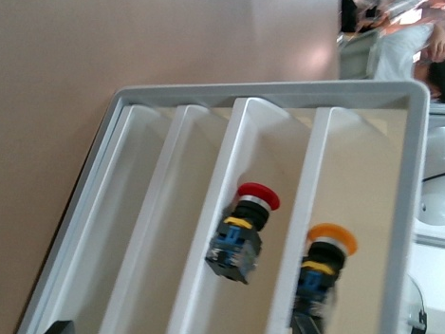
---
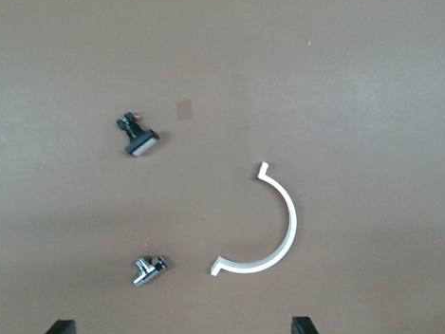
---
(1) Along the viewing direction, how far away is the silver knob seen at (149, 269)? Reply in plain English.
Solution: Roughly 56.9 centimetres.
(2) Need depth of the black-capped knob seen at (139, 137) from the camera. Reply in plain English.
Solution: Roughly 55.3 centimetres.
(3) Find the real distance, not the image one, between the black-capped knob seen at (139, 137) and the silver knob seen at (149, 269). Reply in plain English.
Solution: approx 20.5 centimetres
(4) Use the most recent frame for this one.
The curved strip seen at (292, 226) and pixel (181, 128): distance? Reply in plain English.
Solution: I get 23.0 centimetres.
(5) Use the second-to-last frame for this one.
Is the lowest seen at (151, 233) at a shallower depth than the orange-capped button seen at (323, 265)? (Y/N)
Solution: N
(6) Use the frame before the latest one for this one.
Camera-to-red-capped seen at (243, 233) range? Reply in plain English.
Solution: The camera is 28.5 centimetres from the red-capped seen at (243, 233).
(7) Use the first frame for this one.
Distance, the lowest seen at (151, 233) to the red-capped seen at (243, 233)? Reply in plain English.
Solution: That's roughly 8.3 centimetres.
